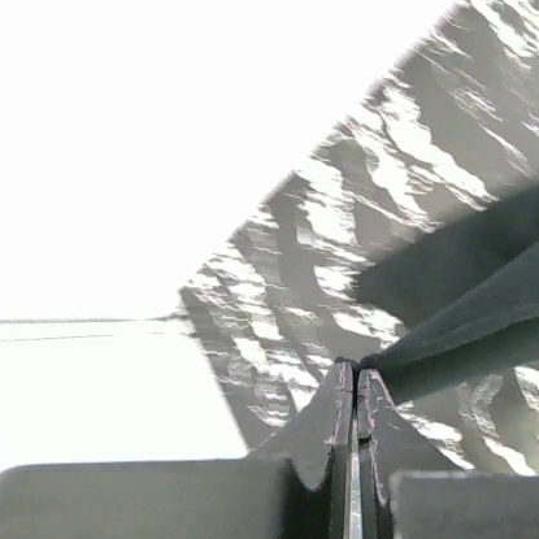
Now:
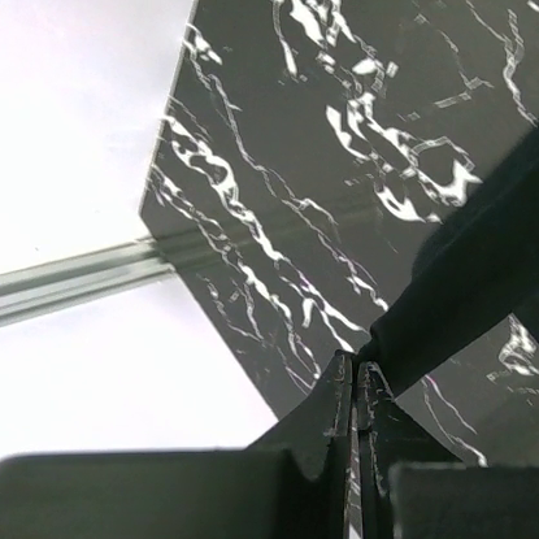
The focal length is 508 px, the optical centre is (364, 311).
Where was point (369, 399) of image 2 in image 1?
on the gripper
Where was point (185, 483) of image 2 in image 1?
on the gripper
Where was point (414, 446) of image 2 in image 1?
on the gripper
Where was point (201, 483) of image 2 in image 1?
on the gripper
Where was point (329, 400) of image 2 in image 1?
on the gripper
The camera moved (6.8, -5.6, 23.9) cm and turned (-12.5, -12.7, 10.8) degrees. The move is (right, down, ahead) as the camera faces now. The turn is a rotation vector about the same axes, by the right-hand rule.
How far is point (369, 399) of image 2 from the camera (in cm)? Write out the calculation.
Match in image 1: it moves with the camera, so can't triangulate
Depth by eye ≈ 11.3 cm
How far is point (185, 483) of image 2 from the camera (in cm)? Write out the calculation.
Match in image 1: it moves with the camera, so can't triangulate
Depth by eye ≈ 3.3 cm
